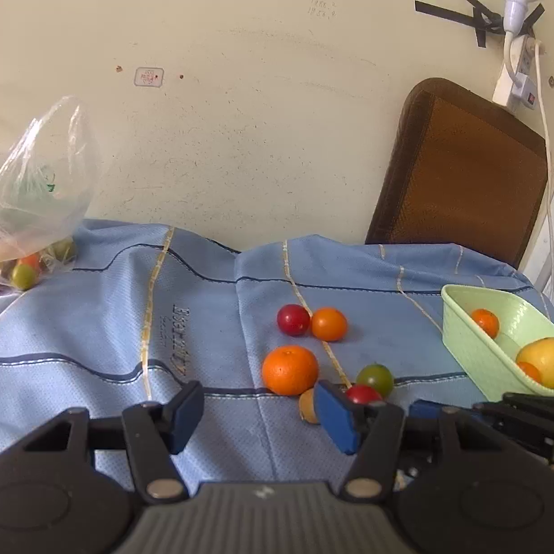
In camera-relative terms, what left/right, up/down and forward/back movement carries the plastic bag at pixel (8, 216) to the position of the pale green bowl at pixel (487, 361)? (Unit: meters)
right by 0.400 m, down by 0.120 m, forward by 0.031 m
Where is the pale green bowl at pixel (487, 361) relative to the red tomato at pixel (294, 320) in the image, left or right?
right
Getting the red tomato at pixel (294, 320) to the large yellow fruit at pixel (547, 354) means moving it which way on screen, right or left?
right
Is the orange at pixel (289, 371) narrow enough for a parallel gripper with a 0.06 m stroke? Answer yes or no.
yes
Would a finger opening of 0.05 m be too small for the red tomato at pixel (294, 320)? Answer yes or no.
no
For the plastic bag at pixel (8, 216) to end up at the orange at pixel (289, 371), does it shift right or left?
right
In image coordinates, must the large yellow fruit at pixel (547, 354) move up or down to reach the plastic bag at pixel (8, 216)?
up
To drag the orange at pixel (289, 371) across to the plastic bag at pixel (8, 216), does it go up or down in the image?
up
